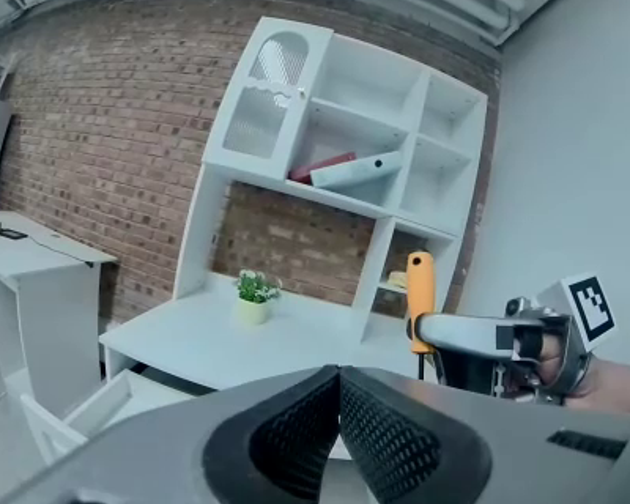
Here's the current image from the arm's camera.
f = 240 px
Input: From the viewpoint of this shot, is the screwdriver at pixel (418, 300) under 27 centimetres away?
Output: Yep
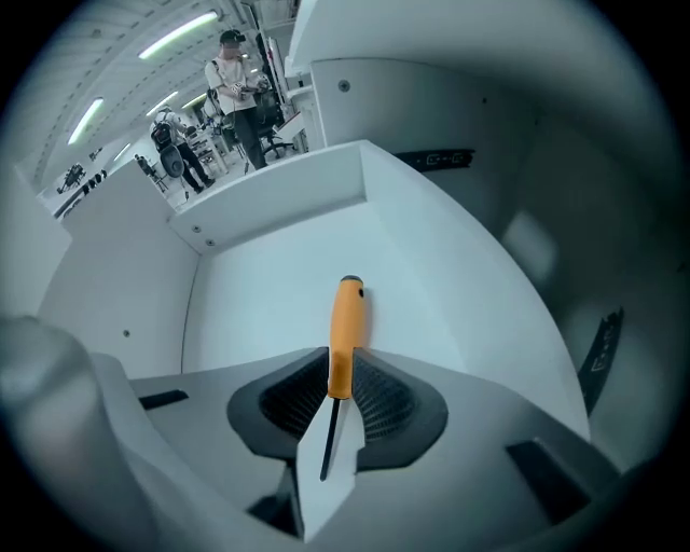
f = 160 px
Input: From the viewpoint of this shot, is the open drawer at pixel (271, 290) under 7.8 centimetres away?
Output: Nope
